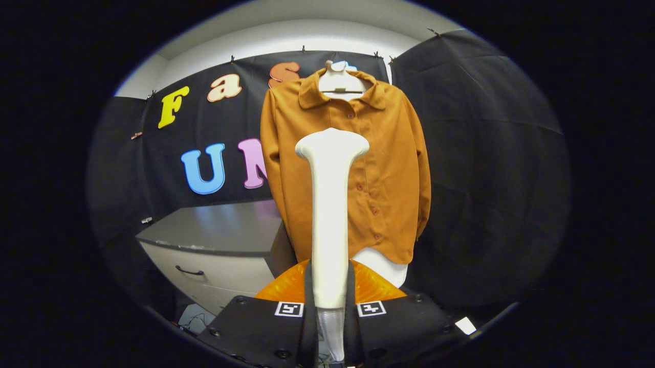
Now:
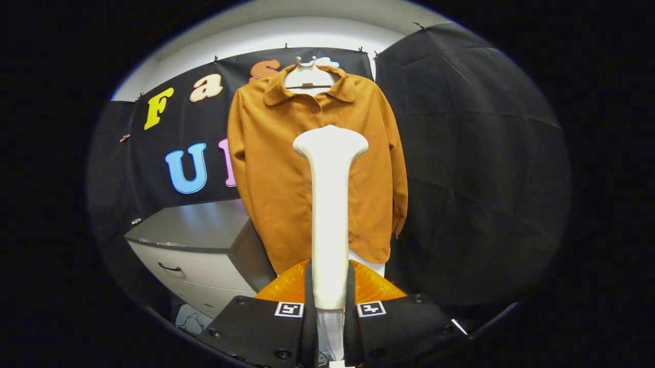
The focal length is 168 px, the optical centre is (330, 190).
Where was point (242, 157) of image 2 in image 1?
[277, 159]
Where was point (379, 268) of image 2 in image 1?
[402, 268]
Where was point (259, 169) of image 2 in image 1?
[294, 171]
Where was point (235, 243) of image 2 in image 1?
[273, 246]
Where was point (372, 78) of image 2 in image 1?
[392, 84]
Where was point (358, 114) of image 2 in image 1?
[389, 121]
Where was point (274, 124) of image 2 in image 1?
[309, 128]
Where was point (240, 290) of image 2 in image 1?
hidden
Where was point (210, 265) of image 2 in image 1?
[242, 268]
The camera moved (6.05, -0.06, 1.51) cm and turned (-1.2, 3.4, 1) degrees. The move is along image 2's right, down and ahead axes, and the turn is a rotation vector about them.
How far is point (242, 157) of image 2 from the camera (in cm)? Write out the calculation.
Match in image 1: (277, 159)
Lens distortion: too large to triangulate
Depth by eye ≈ 36.6 cm
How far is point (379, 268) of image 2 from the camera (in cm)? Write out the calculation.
Match in image 1: (402, 268)
Lens distortion: too large to triangulate
Depth by eye ≈ 46.2 cm
